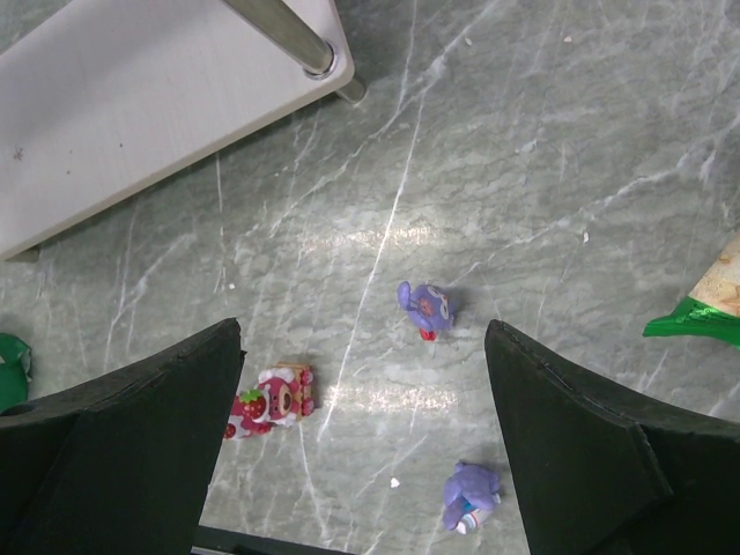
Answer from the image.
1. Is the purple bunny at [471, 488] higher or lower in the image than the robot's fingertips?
Lower.
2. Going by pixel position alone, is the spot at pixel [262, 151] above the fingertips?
Yes.
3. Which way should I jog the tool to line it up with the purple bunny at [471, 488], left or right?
Right.
